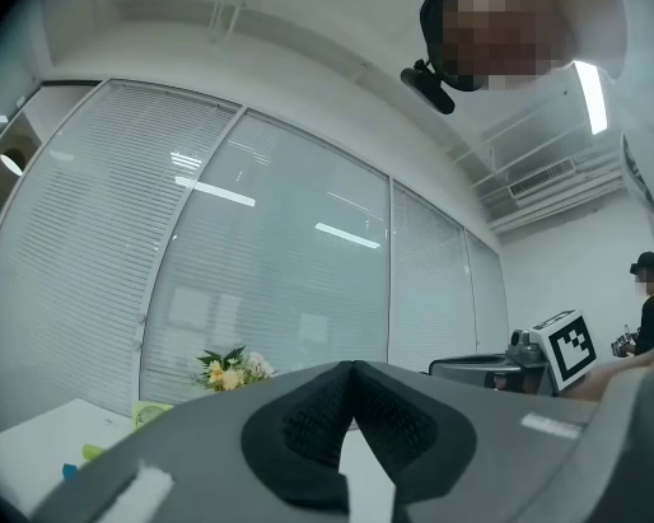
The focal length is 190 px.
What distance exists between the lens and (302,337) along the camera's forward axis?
2.558ft

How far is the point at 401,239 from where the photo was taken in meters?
1.22

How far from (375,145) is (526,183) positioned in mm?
2129

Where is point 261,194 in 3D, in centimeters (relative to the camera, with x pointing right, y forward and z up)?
(-32.0, 89.8, 32.3)

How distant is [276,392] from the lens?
7.3cm

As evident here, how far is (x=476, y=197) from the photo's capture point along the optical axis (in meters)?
2.19

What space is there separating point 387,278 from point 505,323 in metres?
2.05

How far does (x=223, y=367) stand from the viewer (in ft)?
1.63

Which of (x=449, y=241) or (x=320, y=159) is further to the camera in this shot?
(x=449, y=241)

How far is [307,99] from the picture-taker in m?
1.24

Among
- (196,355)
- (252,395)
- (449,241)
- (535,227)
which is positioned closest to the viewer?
(252,395)

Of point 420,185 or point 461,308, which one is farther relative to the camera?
point 420,185

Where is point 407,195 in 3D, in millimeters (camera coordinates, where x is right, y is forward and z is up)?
(636, 1410, 541)

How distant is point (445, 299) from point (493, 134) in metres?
2.22

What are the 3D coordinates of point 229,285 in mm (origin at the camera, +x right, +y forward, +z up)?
(-384, 730, -92)

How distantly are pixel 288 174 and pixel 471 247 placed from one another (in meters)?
1.90

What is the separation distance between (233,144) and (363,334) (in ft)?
3.90

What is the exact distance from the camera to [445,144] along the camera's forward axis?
1.98 metres

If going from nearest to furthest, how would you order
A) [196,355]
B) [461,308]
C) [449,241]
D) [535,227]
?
[196,355] → [461,308] → [449,241] → [535,227]

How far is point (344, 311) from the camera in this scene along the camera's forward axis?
35.18 inches

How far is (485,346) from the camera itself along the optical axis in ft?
4.44

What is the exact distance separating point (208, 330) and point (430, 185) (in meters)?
2.00

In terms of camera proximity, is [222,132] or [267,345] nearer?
[267,345]
